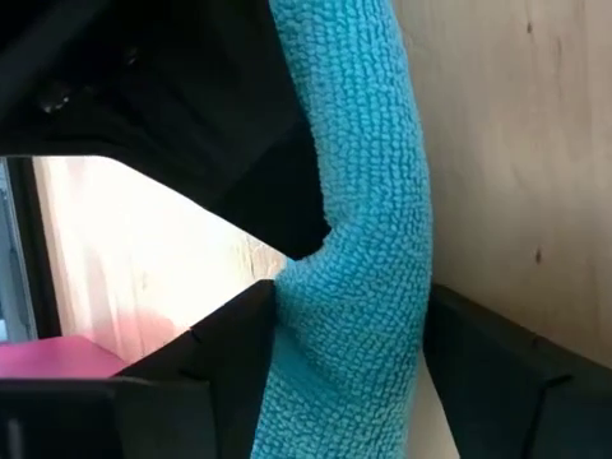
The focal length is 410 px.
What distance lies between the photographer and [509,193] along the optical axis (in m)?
0.083

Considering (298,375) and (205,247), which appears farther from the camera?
(205,247)

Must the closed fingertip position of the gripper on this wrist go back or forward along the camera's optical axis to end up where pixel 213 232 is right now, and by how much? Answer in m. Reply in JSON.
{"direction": "forward", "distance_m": 0.054}

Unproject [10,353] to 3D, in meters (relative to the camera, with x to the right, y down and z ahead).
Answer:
(-0.211, 0.089, 0.292)

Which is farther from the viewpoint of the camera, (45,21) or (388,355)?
(388,355)

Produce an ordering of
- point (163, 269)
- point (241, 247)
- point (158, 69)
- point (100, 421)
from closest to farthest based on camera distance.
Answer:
point (100, 421) < point (158, 69) < point (241, 247) < point (163, 269)

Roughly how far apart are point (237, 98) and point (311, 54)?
1.8 cm

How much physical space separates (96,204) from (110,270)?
0.042 m

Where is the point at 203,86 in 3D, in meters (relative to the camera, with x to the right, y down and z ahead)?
(-0.018, -0.025, 0.072)

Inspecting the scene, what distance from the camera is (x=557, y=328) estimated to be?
8.0 cm

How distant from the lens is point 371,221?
0.280 ft

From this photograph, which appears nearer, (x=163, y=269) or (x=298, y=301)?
(x=298, y=301)

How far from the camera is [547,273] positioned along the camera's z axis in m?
0.080

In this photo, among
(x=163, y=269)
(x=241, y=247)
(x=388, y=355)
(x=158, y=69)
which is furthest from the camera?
(x=163, y=269)

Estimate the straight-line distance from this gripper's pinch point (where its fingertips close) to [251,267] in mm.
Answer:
51

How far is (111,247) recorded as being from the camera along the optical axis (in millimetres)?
248

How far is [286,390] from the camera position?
10.1 cm

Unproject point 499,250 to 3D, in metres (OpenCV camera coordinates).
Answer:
(0.041, 0.004, 0.086)

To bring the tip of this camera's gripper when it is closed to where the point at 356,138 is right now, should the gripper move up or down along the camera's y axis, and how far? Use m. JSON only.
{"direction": "up", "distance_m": 0.038}

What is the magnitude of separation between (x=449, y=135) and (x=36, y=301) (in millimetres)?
414

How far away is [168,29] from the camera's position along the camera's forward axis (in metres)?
0.067

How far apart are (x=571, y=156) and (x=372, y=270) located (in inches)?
1.69

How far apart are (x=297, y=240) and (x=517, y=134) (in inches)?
1.97

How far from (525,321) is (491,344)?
20mm

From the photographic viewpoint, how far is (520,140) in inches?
3.16

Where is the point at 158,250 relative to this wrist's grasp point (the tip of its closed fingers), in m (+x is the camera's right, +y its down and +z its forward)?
(-0.083, -0.010, 0.092)

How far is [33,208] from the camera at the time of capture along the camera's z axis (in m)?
0.372
